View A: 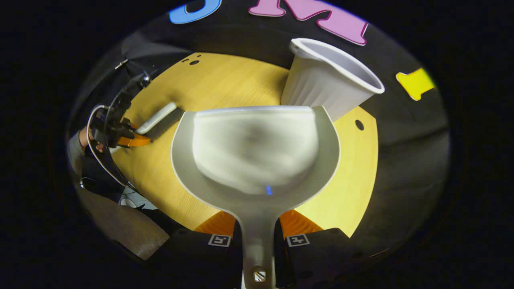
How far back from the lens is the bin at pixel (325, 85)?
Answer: About 202 millimeters
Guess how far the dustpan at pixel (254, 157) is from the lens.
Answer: About 170 millimeters
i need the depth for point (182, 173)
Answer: About 133 millimeters
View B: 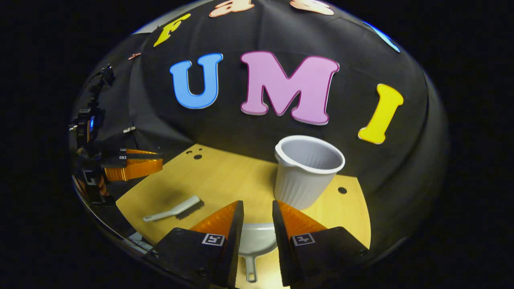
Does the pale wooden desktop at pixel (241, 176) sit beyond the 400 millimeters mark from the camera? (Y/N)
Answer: Y
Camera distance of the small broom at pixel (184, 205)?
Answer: About 336 millimeters
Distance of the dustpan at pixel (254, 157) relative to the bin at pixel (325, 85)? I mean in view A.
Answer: About 209 millimeters
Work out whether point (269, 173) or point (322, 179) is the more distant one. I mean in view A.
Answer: Point (269, 173)
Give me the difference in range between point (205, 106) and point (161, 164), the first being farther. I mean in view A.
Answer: About 79 millimeters
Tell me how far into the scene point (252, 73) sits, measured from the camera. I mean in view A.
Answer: About 449 millimeters
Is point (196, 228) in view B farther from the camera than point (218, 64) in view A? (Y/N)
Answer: N
